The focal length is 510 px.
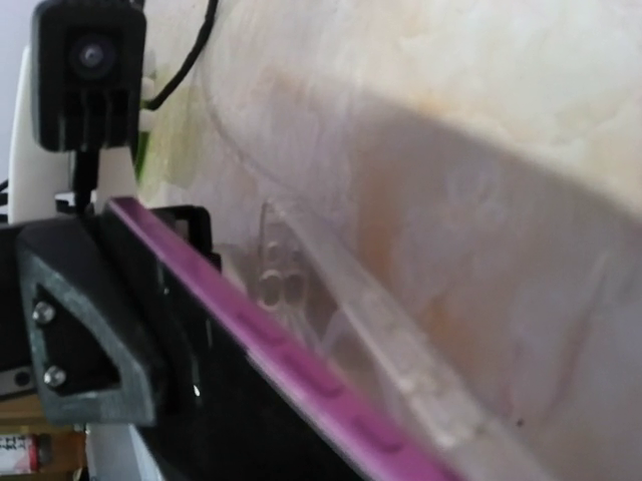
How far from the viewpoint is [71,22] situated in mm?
137

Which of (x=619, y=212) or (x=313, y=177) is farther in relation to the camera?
(x=313, y=177)

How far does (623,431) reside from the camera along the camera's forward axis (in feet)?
0.266

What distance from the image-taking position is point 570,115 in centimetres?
9.5

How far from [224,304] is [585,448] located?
0.073 meters

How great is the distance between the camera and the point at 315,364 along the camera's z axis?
7.2 centimetres

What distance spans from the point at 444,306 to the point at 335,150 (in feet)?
0.236

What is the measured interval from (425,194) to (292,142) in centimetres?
8.3

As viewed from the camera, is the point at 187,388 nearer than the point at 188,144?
Yes

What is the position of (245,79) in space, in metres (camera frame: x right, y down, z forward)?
(-0.036, -0.082, 0.252)

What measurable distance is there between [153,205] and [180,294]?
34.2 centimetres

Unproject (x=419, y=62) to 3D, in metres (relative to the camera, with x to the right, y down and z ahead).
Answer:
(0.029, -0.050, 0.137)

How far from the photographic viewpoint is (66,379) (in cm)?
14.9

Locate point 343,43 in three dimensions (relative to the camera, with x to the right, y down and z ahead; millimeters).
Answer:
(10, -69, 172)

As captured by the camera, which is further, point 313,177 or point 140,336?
point 313,177

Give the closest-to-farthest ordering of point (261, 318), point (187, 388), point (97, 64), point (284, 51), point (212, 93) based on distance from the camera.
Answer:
point (261, 318)
point (187, 388)
point (97, 64)
point (284, 51)
point (212, 93)

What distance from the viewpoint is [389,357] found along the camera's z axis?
0.142 metres

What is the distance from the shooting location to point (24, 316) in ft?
0.534

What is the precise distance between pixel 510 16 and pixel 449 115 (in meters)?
0.029

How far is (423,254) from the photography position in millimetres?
132

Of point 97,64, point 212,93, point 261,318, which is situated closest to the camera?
point 261,318

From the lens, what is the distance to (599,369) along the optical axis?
87mm

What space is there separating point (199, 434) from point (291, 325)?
0.305 ft
